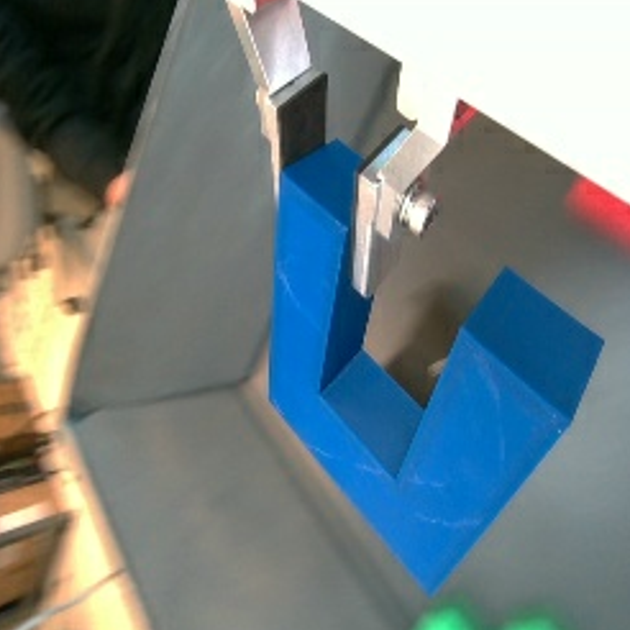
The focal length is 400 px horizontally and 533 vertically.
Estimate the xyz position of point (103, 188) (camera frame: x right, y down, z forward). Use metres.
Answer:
(-0.388, -0.175, 0.728)

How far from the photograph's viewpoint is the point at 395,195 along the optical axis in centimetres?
10.5

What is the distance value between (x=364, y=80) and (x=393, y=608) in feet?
1.405

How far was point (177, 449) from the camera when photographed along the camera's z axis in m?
0.506

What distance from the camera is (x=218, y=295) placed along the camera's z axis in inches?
19.57

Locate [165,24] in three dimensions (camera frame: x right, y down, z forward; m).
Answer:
(-0.304, -0.444, 0.805)

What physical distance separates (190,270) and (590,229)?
0.413 metres

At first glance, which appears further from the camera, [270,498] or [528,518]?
[270,498]

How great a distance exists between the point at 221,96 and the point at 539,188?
0.325 metres

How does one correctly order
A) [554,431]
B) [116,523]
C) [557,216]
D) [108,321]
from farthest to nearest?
1. [108,321]
2. [116,523]
3. [557,216]
4. [554,431]

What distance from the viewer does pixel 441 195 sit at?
1.333 feet

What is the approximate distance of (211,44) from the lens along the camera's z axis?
415 mm

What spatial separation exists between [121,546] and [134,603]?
0.162 ft

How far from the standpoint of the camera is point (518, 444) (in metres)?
0.108

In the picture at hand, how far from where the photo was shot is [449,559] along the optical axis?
0.146m

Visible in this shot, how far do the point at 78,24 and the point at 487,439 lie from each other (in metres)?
0.917

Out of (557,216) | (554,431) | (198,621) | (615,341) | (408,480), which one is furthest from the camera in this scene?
(198,621)

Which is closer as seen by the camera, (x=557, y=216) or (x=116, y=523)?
(x=557, y=216)

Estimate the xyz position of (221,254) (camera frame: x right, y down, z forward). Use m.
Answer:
(-0.113, -0.055, 0.482)

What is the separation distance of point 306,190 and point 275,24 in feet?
0.126

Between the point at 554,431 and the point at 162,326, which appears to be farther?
the point at 162,326

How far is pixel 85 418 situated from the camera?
529mm

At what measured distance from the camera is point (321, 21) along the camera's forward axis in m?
0.415
